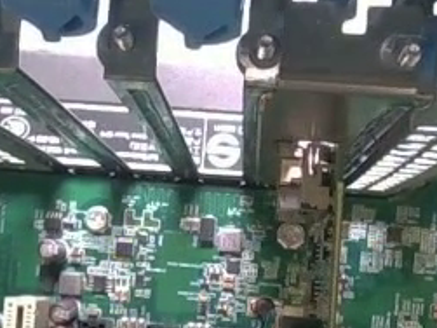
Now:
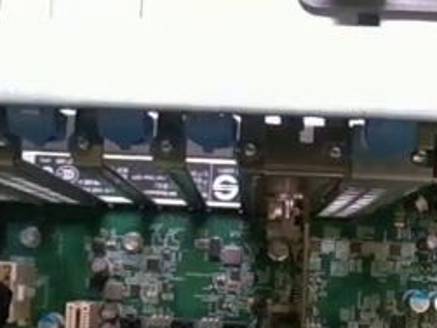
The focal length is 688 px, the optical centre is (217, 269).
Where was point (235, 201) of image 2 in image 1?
[236, 169]
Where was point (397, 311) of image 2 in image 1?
out of view
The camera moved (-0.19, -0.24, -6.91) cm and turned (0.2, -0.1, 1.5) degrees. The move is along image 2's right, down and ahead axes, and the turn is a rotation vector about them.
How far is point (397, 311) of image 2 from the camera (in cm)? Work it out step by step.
Match in image 1: out of view, so can't triangulate
Depth by eye: about 27.5 cm
